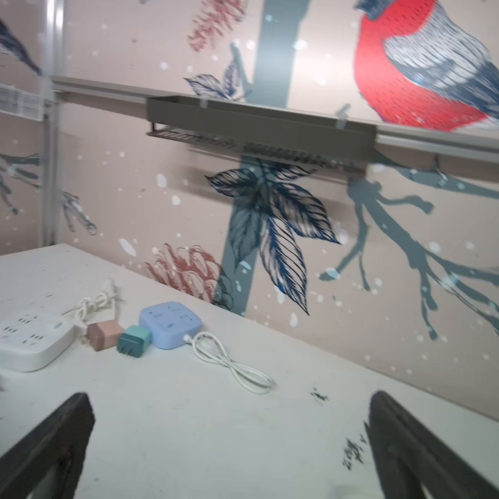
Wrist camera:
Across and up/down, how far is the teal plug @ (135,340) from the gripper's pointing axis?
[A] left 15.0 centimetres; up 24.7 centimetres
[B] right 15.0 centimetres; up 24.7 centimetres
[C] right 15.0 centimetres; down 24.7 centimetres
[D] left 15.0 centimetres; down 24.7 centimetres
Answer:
D
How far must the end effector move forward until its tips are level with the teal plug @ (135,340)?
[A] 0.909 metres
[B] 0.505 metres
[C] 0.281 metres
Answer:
C
